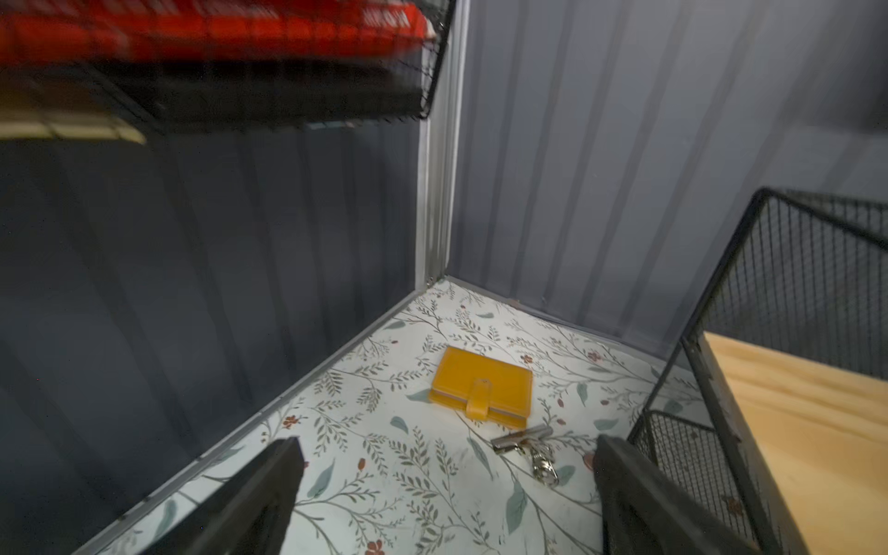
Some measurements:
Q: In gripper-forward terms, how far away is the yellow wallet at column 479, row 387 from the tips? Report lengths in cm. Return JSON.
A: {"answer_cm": 18.4}
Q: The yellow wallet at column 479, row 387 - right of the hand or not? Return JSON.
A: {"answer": true}
